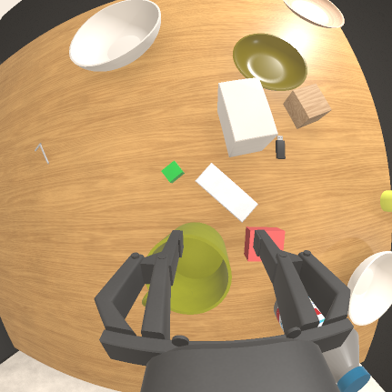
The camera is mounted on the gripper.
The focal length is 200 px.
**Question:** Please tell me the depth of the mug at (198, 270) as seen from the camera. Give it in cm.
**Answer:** The depth is 25.7 cm.

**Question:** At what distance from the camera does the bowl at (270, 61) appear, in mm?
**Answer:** Maybe 251 mm.

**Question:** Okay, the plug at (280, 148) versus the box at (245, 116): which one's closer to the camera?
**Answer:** Going with the box.

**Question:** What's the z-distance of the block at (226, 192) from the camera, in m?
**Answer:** Estimated at 0.241 m.

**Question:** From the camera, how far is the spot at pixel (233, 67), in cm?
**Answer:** Approximately 26.0 cm.

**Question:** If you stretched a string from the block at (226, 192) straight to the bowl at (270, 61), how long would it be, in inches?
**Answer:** 8.8 in

